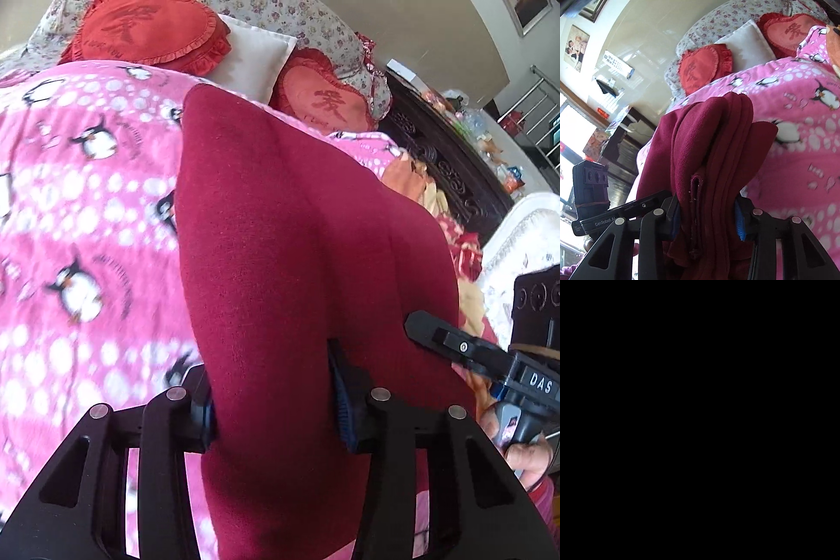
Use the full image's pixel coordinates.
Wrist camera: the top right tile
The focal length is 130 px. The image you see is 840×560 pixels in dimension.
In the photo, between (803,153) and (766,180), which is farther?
(766,180)

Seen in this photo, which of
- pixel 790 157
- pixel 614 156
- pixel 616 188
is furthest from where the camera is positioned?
pixel 616 188

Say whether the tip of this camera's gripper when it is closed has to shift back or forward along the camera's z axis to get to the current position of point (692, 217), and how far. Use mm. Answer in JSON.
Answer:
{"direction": "back", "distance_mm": 34}

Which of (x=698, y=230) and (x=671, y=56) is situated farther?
(x=671, y=56)

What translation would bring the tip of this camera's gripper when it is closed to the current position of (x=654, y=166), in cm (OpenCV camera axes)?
(-7.5, -0.9, 6.5)

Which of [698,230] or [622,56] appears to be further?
[622,56]

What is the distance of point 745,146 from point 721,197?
0.044 metres

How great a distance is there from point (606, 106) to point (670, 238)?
8.134 ft

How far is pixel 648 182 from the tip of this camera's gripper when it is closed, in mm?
109

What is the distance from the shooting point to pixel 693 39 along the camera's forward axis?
70.5 cm

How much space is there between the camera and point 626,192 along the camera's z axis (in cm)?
211.4

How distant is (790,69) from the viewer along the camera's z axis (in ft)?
0.645

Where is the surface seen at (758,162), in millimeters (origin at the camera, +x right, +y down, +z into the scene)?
(48, 18, 101)

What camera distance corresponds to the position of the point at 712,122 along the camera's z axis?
0.315 ft

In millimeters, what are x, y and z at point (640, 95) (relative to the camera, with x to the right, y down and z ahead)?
(-773, -602, 1557)

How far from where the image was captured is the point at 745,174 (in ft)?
0.323

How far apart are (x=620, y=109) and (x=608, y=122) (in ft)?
1.939

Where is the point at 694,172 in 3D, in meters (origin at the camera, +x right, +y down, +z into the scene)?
(-0.004, 0.023, 0.093)

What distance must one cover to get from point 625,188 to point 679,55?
7.730 feet

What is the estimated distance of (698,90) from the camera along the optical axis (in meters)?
0.444

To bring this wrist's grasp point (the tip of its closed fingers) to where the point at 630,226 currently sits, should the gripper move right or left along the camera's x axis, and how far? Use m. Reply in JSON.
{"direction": "left", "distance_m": 0.053}

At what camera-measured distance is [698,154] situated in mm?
93

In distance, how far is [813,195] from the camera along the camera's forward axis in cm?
10.6

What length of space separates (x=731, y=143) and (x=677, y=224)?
0.232 ft

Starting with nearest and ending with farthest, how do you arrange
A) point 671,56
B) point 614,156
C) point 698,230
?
1. point 698,230
2. point 671,56
3. point 614,156

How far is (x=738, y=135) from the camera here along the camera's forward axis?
9.8 cm
